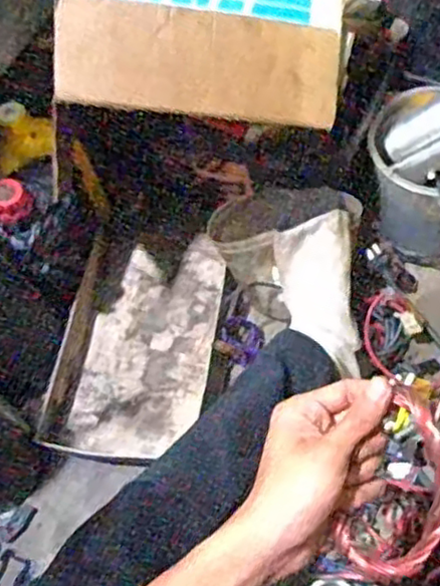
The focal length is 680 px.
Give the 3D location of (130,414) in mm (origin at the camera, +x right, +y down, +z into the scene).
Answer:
(-107, 153, 861)

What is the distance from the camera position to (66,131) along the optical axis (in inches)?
33.09

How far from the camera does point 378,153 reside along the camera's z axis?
0.816 meters

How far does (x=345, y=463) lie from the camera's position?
389mm

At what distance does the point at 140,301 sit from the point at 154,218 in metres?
0.117

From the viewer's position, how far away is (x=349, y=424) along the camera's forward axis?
0.398 metres

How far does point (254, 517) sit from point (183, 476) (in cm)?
22.8

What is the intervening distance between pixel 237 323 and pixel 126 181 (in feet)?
0.781

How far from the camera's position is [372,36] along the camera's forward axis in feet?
2.623

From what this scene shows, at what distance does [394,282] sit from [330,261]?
122mm

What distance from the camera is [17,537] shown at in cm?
82.1

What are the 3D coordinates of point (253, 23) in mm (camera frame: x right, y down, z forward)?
(36, -254, 648)

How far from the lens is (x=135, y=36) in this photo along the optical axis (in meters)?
0.648

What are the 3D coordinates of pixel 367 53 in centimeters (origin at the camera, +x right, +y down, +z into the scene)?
(18.0, -28.7, 80.5)

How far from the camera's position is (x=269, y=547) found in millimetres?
382

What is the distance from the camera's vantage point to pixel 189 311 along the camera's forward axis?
3.001 ft

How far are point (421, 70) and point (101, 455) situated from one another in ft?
1.976
